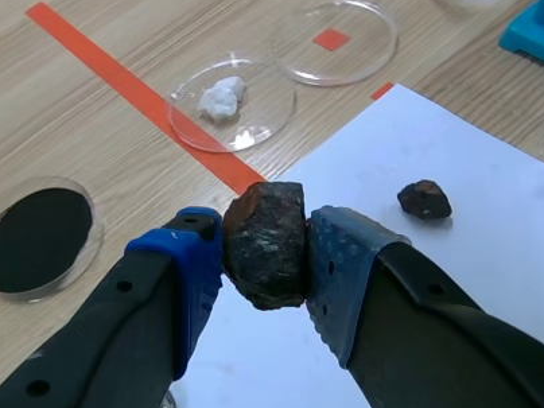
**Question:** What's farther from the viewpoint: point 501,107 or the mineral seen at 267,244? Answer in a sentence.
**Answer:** Of point 501,107 and the mineral seen at 267,244, the camera is farther from point 501,107.

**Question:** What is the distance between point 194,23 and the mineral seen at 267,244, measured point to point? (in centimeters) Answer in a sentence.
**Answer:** The straight-line distance between point 194,23 and the mineral seen at 267,244 is 34.5 centimeters.

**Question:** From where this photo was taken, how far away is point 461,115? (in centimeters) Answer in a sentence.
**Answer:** The estimated depth of point 461,115 from the camera is 35.1 centimeters.

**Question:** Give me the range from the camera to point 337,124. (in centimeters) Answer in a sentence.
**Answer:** In this image, the depth of point 337,124 is roughly 35.7 centimeters.

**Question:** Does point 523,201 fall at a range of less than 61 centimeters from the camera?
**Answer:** Yes

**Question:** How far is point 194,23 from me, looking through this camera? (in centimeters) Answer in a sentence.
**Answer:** The range from the camera to point 194,23 is 44.0 centimeters.

